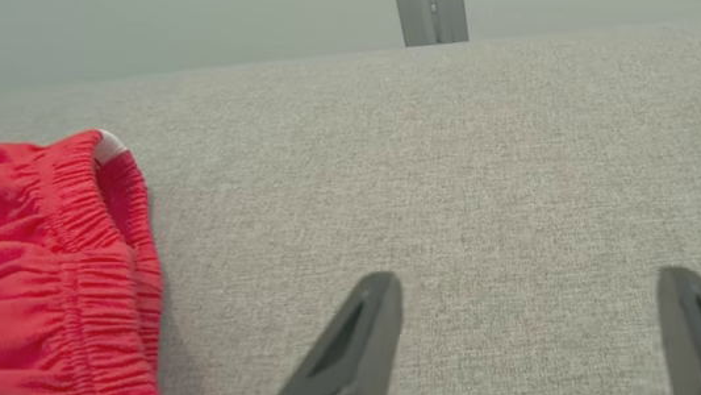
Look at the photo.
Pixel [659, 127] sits 28.4 centimetres from the camera.
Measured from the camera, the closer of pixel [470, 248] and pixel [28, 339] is pixel [28, 339].
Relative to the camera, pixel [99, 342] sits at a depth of 17.8 centimetres.
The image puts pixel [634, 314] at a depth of 19.9 centimetres.
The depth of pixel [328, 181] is 30.1 centimetres.
